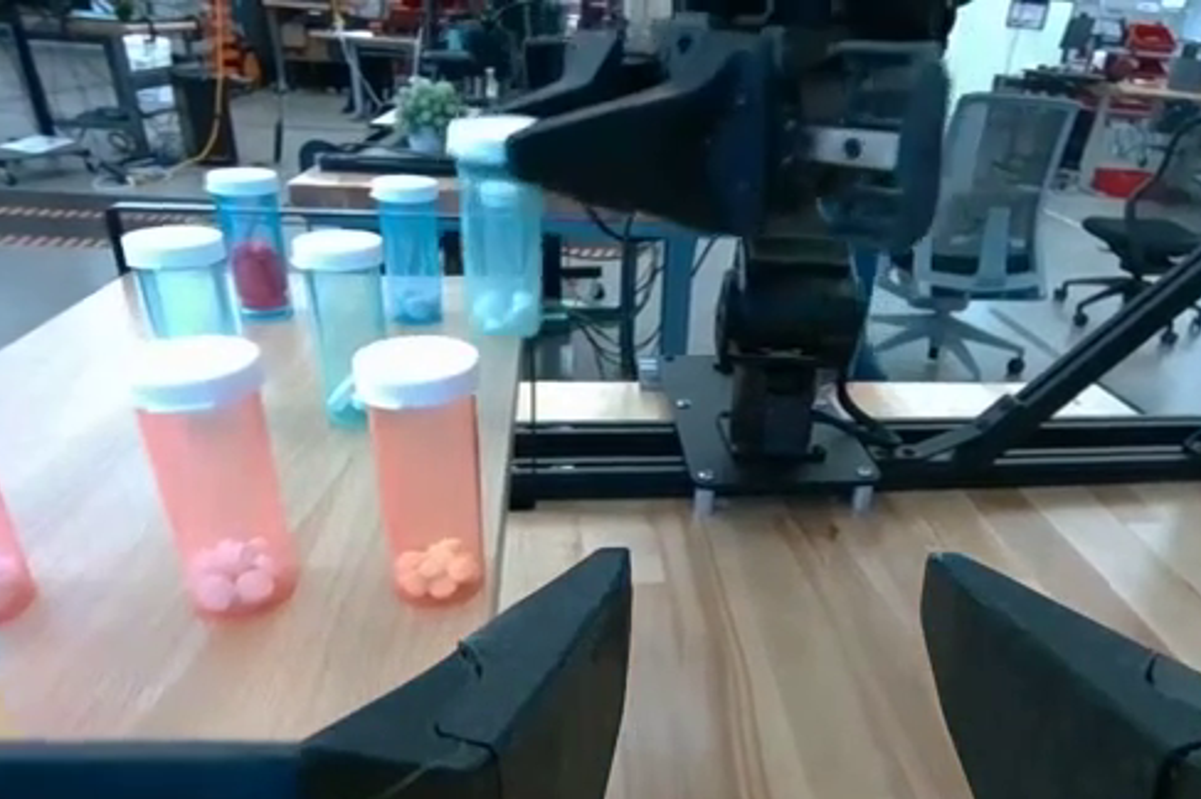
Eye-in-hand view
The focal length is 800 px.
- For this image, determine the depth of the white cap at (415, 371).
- About 17cm.
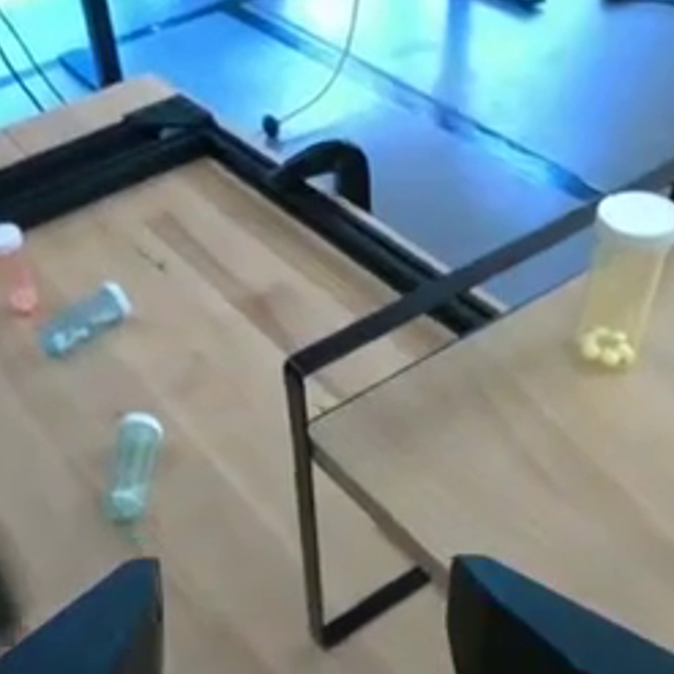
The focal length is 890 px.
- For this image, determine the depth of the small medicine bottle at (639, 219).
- About 29cm.
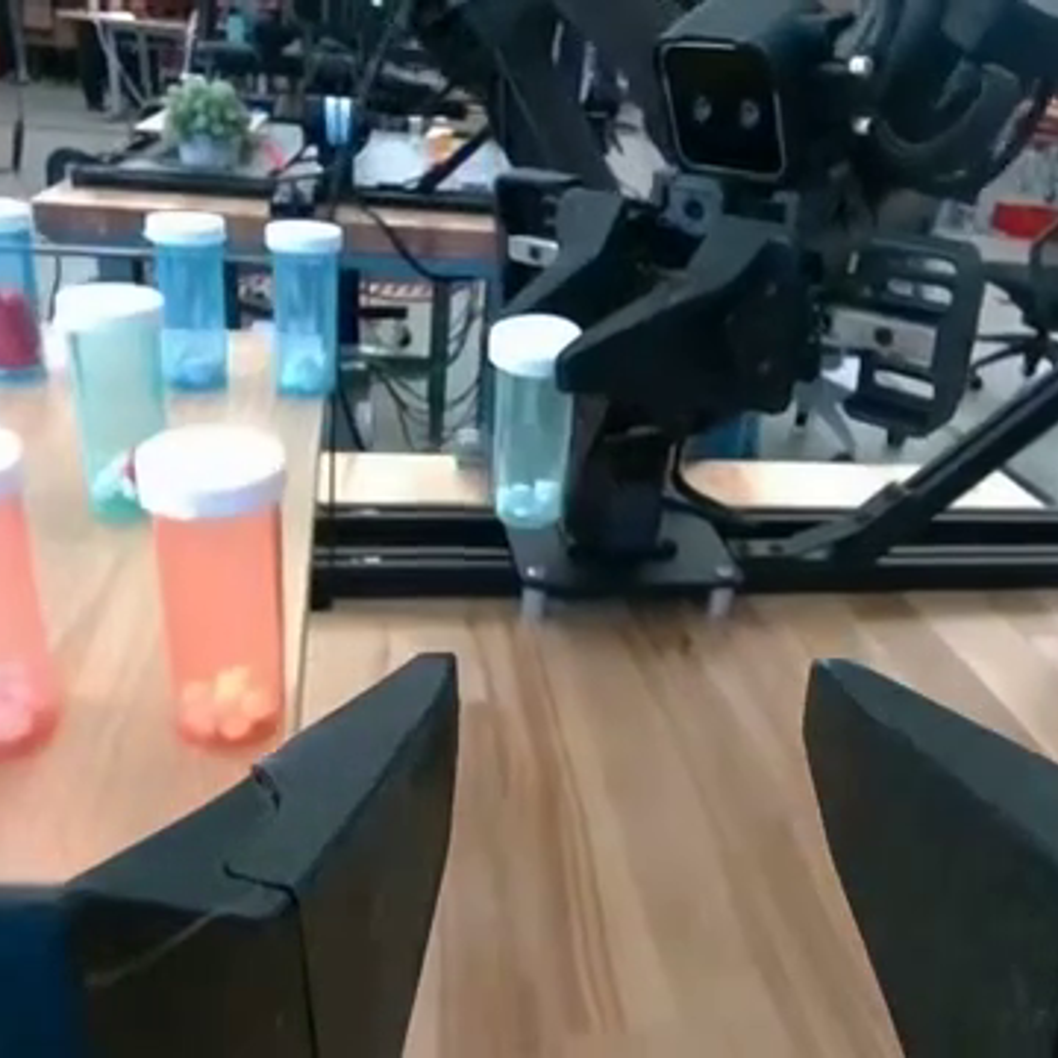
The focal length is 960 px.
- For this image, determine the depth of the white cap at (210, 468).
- About 17cm.
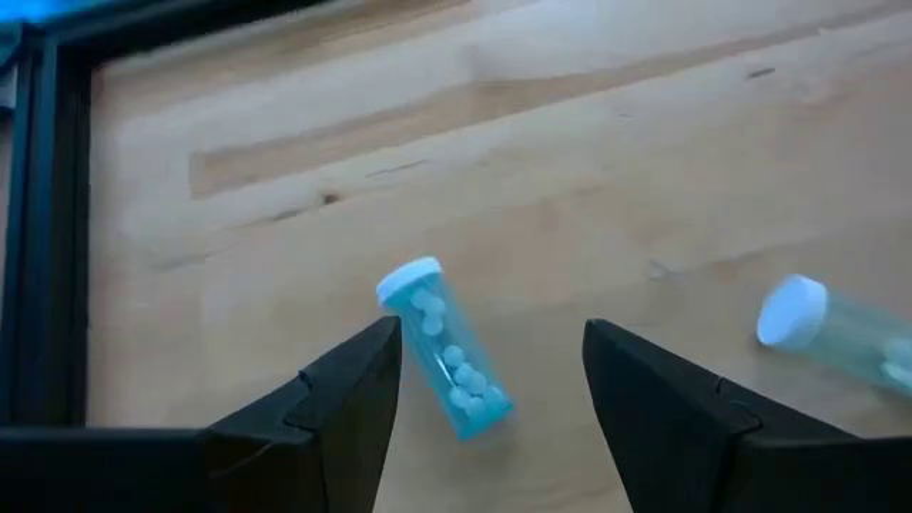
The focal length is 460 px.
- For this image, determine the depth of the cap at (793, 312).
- About 16cm.
